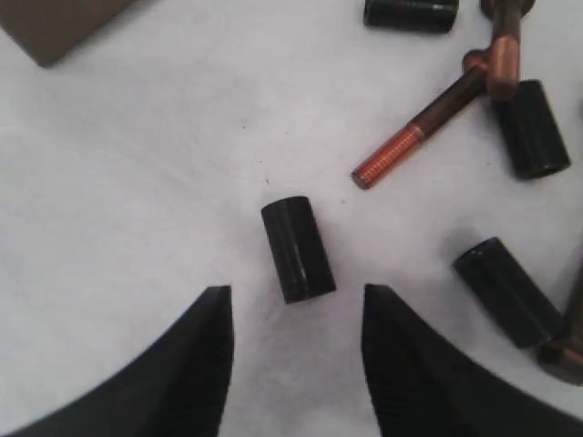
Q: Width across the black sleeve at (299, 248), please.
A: 1.8 centimetres.
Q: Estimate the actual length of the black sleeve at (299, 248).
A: 3.6 centimetres.
